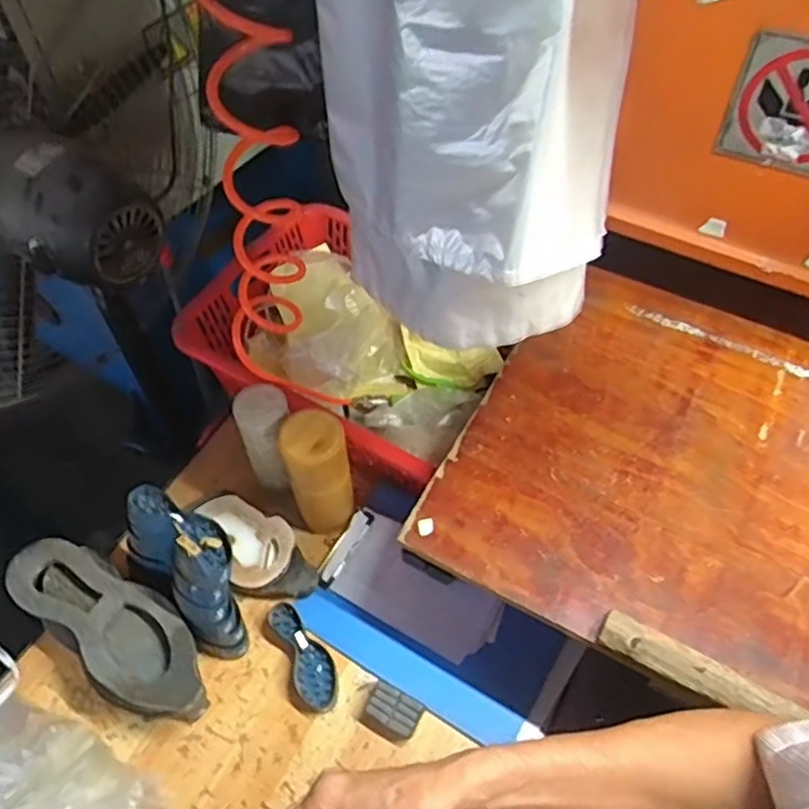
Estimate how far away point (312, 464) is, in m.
0.83
